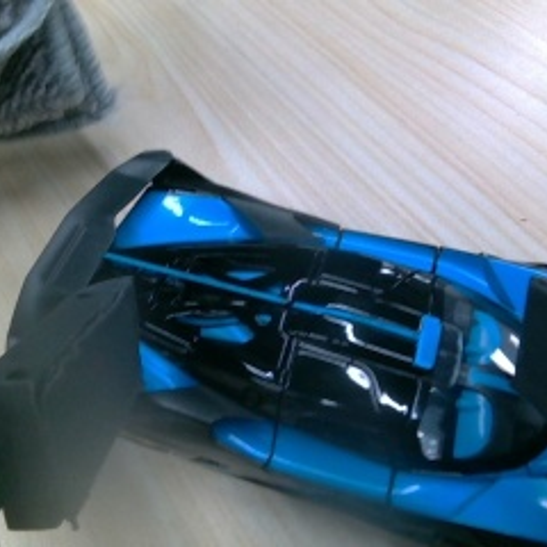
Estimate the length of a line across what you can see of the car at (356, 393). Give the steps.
True span ≈ 5.9 cm
Opposite edges: (329, 490), (400, 240)
Span in the image = sqrt((400 - 329)^2 + (490 - 240)^2) = 260 px
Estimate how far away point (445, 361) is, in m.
0.100
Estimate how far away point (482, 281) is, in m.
0.101
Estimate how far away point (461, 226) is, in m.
0.154
